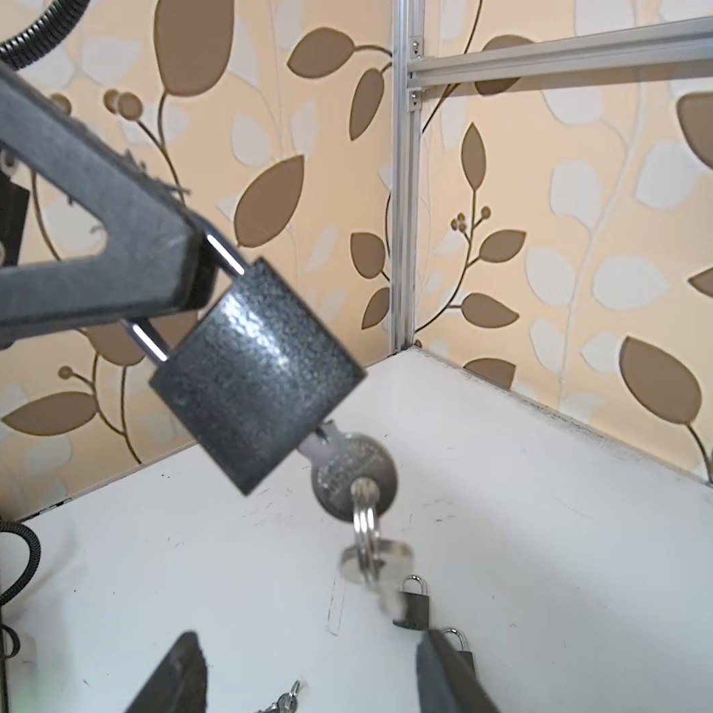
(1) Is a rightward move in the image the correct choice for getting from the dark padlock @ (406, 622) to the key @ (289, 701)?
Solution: no
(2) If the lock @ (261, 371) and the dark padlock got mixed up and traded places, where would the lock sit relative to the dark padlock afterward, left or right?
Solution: right
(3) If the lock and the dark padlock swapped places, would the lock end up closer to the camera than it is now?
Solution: no
